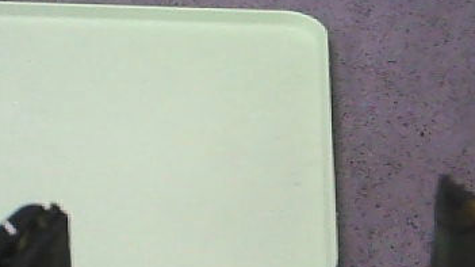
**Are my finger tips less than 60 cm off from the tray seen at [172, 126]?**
Yes

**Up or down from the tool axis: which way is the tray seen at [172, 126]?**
Down

